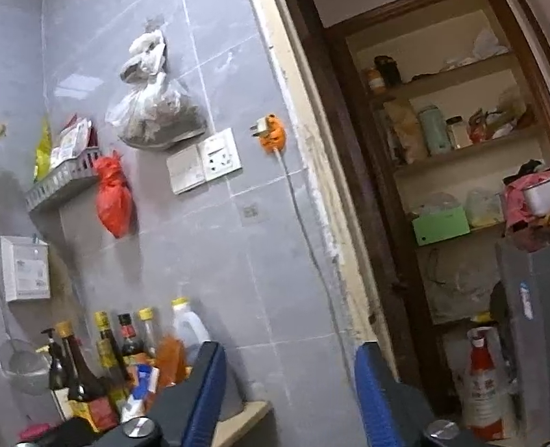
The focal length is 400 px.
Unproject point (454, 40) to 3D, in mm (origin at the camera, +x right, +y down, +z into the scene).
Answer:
(933, -977, 1794)

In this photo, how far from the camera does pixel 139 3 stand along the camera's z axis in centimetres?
89.3

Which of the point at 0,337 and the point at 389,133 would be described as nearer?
the point at 0,337

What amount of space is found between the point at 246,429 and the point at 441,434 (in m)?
0.697

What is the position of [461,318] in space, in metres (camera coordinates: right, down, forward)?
(0.903, 0.448, 1.748)

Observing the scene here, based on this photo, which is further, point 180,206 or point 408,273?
point 408,273

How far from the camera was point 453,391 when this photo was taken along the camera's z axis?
1.696 m

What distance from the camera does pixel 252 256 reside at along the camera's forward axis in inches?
30.50

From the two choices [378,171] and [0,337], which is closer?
[0,337]

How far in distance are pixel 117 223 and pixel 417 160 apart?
1479 mm

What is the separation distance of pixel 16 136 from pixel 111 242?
461 millimetres

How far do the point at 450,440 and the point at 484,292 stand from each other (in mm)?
1908

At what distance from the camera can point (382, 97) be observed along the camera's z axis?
1.900 metres

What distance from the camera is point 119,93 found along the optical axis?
0.926m

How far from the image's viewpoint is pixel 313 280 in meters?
0.723

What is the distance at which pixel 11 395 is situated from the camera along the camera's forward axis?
0.751 m

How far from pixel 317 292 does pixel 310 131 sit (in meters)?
0.296

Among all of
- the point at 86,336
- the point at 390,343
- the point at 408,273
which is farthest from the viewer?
the point at 408,273

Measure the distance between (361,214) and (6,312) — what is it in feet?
2.879

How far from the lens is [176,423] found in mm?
85

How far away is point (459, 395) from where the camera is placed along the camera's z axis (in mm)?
1656

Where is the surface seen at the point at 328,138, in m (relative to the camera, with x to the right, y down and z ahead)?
(0.100, -0.163, 0.743)

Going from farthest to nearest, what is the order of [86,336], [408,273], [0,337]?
1. [408,273]
2. [86,336]
3. [0,337]
